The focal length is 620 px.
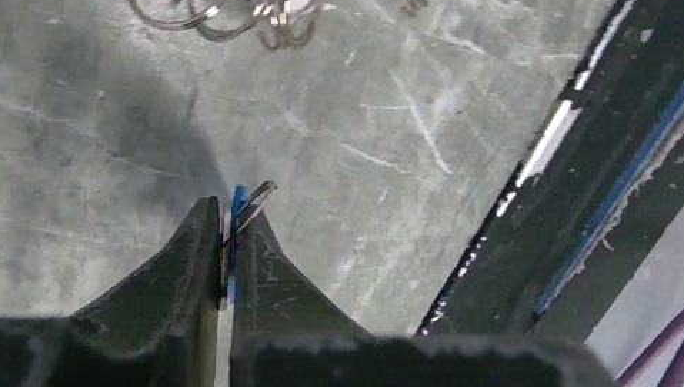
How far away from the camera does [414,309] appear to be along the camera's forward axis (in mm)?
249

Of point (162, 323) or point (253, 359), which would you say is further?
point (162, 323)

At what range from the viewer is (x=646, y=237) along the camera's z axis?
0.303 meters

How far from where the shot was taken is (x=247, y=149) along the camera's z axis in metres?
0.162

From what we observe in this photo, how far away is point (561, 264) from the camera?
0.280 meters

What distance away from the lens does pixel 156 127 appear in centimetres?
14.3

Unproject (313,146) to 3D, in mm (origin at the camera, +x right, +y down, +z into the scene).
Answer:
(-8, -13, 173)

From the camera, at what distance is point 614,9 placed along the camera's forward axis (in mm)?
208

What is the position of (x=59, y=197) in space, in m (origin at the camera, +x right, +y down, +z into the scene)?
(-0.067, 0.001, 0.140)

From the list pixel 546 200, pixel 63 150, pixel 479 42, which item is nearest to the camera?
pixel 63 150

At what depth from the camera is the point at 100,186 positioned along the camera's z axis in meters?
0.145

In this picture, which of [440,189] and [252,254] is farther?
[440,189]

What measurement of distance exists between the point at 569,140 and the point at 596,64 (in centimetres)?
3.0

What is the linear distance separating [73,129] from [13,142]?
13 mm

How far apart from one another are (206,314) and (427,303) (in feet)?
0.583

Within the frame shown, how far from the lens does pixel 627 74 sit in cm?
22.9

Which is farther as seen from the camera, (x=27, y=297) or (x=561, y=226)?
(x=561, y=226)

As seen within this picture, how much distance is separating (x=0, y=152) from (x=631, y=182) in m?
0.238

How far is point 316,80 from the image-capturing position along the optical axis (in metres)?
0.160

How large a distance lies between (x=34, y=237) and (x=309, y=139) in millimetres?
76

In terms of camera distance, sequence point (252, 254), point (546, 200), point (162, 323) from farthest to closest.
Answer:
point (546, 200) → point (252, 254) → point (162, 323)

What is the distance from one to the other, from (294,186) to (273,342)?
0.472ft

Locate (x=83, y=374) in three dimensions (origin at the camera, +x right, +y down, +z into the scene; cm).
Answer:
(-1.6, 1.1, 3.7)
